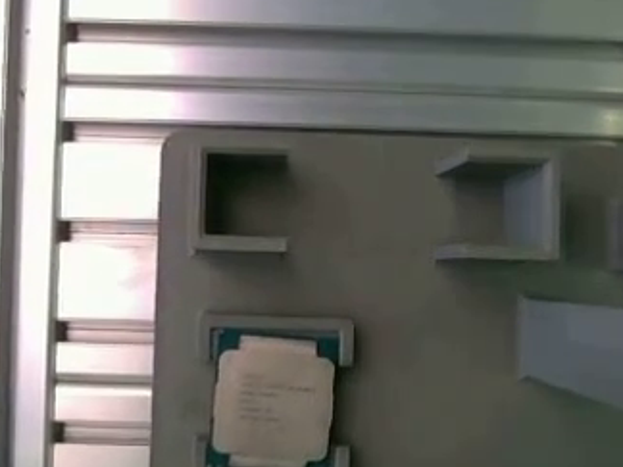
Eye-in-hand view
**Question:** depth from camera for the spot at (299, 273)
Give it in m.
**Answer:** 0.297 m

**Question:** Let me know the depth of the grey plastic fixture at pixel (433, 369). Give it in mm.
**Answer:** 301 mm

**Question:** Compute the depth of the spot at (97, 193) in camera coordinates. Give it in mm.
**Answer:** 297 mm

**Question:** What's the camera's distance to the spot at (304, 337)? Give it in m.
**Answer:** 0.284 m

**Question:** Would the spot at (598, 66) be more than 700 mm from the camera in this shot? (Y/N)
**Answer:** N

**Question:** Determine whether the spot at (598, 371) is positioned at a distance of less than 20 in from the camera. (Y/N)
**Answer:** Y

